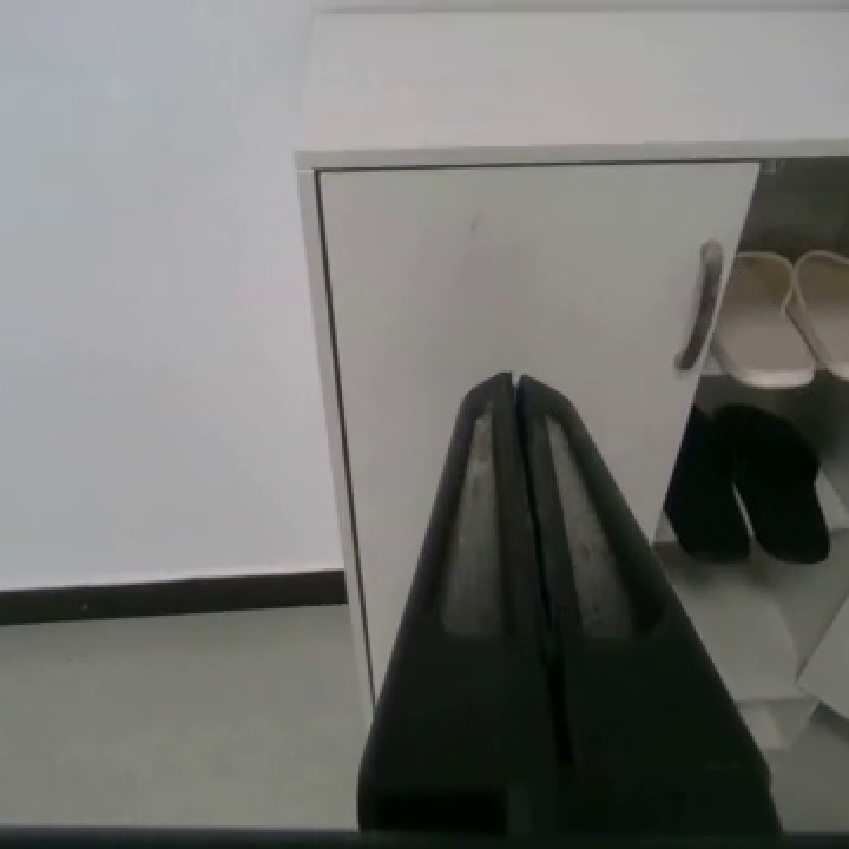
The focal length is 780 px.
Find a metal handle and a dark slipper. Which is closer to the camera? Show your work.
Metal handle: pixel (687, 354), depth ≈ 46.7 cm
Dark slipper: pixel (777, 463), depth ≈ 75.0 cm
Compare the depths: 46.7 < 75.0
Closer: metal handle
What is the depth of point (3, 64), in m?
0.576
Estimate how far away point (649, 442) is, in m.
0.520
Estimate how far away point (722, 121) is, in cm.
40.3
